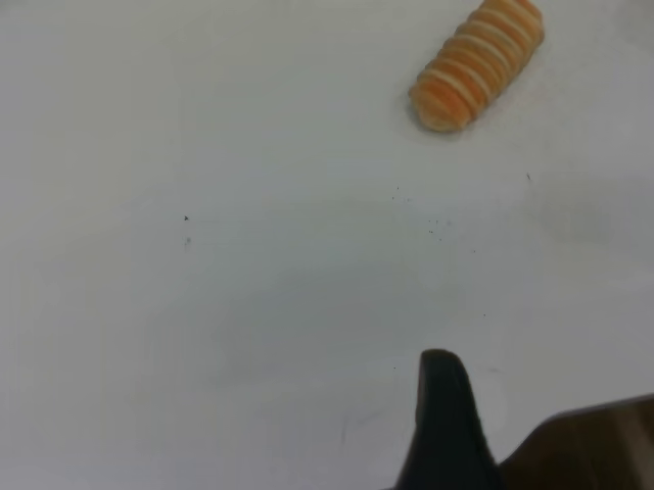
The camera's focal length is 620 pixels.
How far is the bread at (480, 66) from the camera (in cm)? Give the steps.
True size ~ 6.1 cm
Edges: (450, 38), (504, 88)
Apparent size = sqrt((504 - 450)**2 + (88 - 38)**2) = 74 px
Distance from the camera = focal length * true size / apparent size = 620 * 6.1 / 74 = 51.1 cm
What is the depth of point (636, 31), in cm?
55.6
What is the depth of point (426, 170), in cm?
50.3
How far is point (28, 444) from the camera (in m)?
0.422
